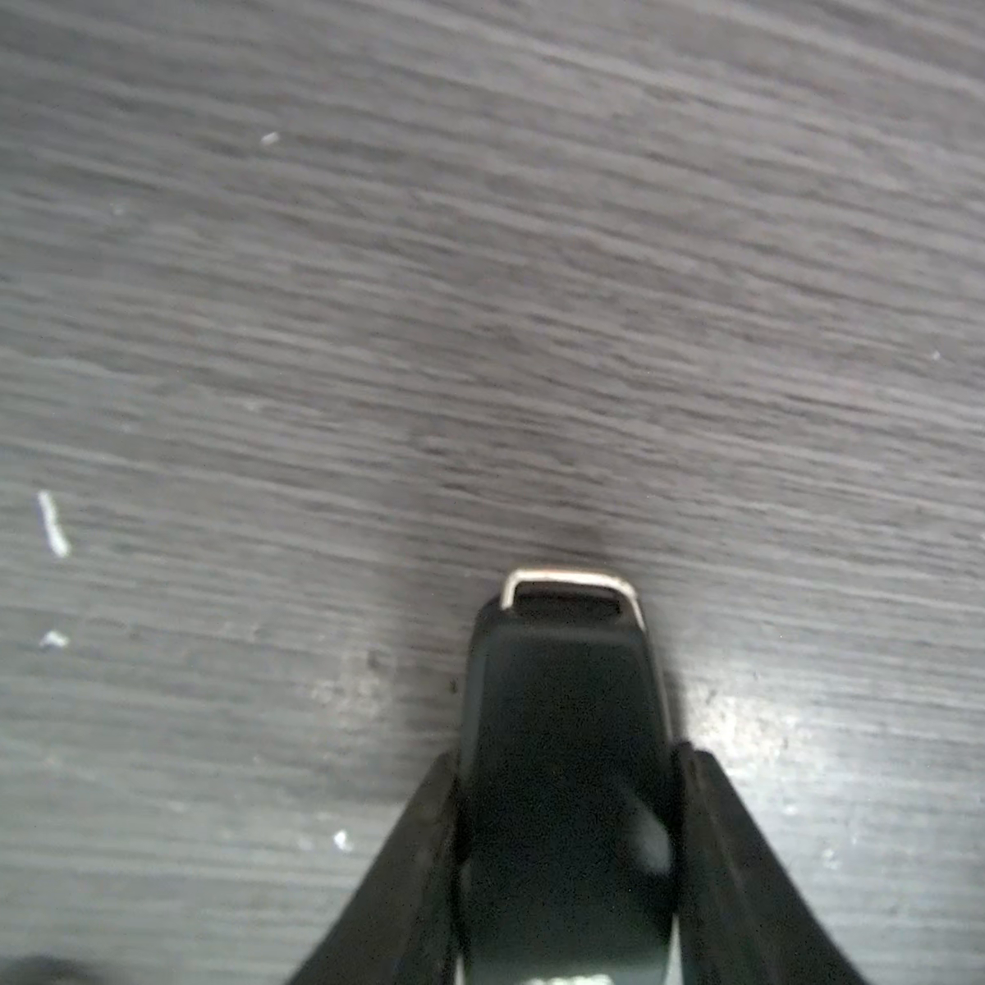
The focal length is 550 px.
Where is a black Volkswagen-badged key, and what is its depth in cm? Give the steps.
Pixel: (563, 761)
Edge pixels: (459, 776), (672, 776)
Span in pixels = 672 - 459 = 213 px
True span ≈ 2.9 cm
Distance from the camera = focal length · true span / span in pixels = 550 · 2.9 / 213 = 7.5 cm
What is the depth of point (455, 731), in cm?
9.3
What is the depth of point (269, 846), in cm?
9.5
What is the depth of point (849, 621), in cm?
9.6
